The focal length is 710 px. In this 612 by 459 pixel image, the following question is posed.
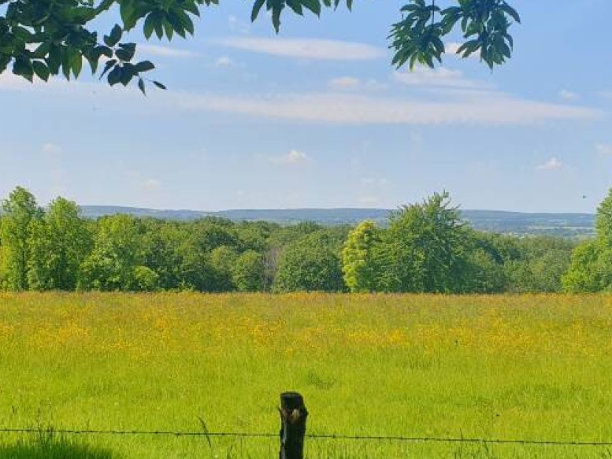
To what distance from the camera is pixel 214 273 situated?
7488 centimetres

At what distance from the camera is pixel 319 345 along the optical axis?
12084mm

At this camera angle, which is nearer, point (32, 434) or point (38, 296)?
point (32, 434)

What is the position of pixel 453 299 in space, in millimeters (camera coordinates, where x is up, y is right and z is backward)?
(-1967, 4134, -19839)

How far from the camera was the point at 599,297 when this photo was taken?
20.7 meters

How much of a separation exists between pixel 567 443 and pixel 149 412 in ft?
14.2

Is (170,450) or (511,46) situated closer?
(511,46)

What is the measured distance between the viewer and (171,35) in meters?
3.06

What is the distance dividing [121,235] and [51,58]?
56.7 metres

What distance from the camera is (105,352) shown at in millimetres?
11562

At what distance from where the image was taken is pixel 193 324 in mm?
14511

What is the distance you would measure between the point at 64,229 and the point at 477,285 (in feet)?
117

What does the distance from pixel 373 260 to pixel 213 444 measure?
53110 millimetres

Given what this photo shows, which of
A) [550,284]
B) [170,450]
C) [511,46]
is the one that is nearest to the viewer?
[511,46]

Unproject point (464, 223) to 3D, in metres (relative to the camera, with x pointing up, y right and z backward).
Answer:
(0.44, 12.89, -57.55)

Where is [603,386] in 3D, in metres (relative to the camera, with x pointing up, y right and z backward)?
(-2.04, 3.86, -9.12)

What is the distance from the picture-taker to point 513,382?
9.25 metres

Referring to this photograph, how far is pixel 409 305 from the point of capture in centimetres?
1830

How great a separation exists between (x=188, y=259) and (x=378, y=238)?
2108cm

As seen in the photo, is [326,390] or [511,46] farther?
[326,390]

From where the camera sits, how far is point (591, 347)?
39.1 feet

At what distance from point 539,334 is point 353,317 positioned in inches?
165

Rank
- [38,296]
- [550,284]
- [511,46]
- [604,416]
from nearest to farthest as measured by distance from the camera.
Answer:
1. [511,46]
2. [604,416]
3. [38,296]
4. [550,284]
